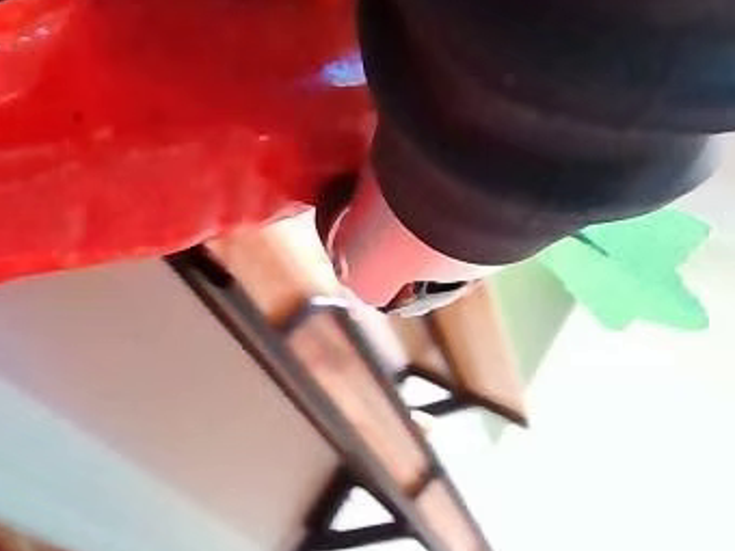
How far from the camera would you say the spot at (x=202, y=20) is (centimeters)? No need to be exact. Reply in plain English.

The camera is separated from the spot at (x=202, y=20) by 11 centimeters.

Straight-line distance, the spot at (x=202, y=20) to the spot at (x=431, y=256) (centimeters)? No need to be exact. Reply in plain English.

The distance of the spot at (x=202, y=20) from the spot at (x=431, y=256) is about 5 centimeters.

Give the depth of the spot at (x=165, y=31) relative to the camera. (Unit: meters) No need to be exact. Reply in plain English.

The z-distance from the camera to the spot at (x=165, y=31) is 0.10 meters.

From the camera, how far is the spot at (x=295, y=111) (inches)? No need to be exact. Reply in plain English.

The spot at (x=295, y=111) has a depth from the camera of 4 inches.

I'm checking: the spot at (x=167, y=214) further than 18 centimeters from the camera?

no

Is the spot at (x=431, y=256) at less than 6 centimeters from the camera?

no

